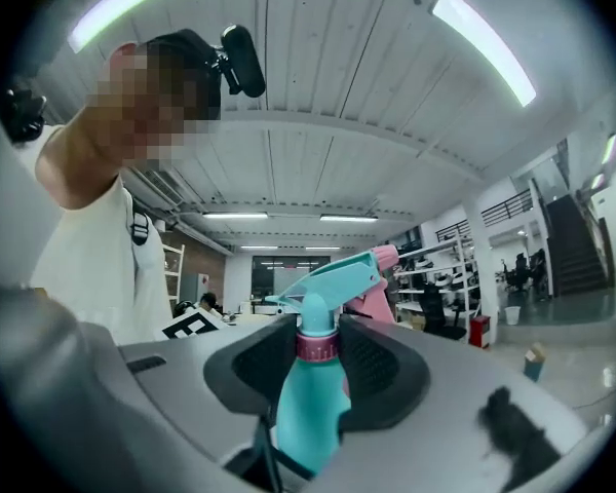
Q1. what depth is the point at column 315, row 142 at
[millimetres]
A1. I'd estimate 1787 mm.

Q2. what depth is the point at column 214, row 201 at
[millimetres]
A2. I'd estimate 3066 mm.

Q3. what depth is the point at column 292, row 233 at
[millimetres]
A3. I'd estimate 4934 mm.

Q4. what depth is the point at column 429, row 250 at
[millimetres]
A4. I'd estimate 2830 mm.

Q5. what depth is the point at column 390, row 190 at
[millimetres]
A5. I'd estimate 2754 mm.

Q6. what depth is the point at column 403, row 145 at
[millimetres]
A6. I'd estimate 1456 mm.

